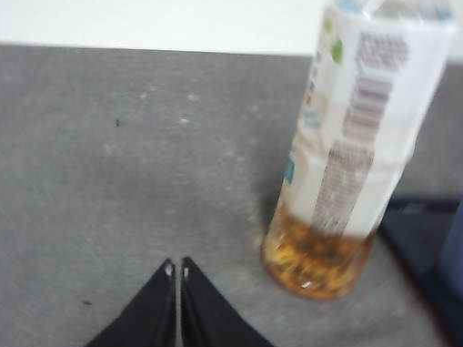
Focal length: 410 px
- fingertip-to-pale bottle distance (cm): 12.7
